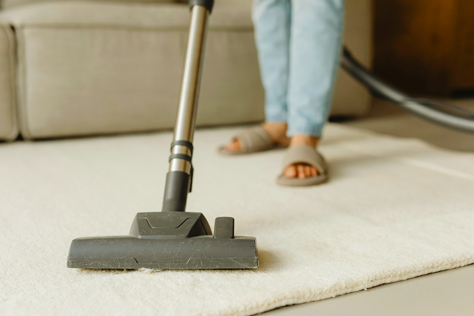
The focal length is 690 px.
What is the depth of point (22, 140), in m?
2.146
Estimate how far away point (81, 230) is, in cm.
138.0
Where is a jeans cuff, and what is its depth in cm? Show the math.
Position in the image: (305, 131)
Edges: (286, 131), (322, 130)
Size in pixels = √((322 - 286)² + (131 - 130)²) = 36 px
True size ≈ 9.1 cm
Distance = focal length × true size / size in pixels = 690 × 9.1 / 36 = 174.4 cm
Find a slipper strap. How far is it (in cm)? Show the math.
Position in the image: (305, 158)
Edges: (285, 153), (327, 164)
Size in pixels = √((327 - 285)² + (164 - 153)²) = 43 px
True size ≈ 10.5 cm
Distance = focal length × true size / size in pixels = 690 × 10.5 / 43 = 168.5 cm
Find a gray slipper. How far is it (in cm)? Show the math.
Position in the image: (252, 142)
Edges: (219, 148), (286, 146)
Size in pixels = √((286 - 219)² + (148 - 146)²) = 67 px
True size ≈ 19.2 cm
Distance = focal length × true size / size in pixels = 690 × 19.2 / 67 = 197.7 cm
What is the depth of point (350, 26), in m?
2.440
